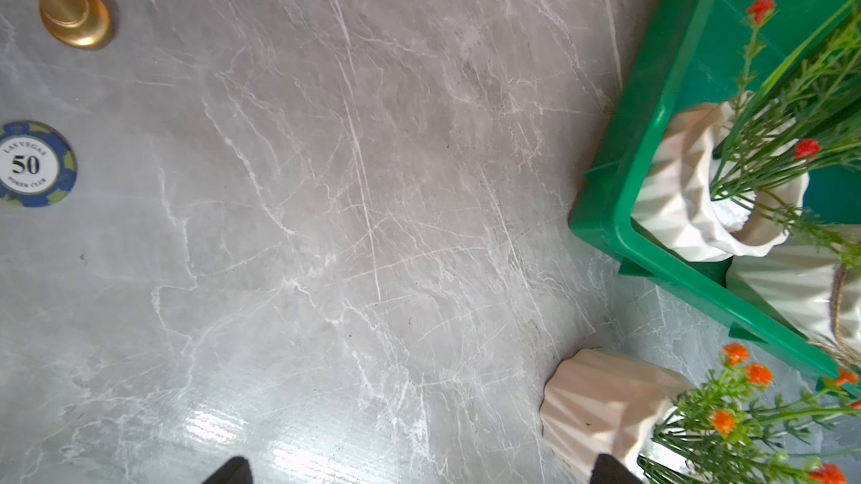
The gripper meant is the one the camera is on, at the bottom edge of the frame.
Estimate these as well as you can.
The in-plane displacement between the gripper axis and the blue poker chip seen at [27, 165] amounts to 20.4 centimetres to the left and 5.5 centimetres up.
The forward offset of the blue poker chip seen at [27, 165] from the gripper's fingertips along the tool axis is 12.2 centimetres.
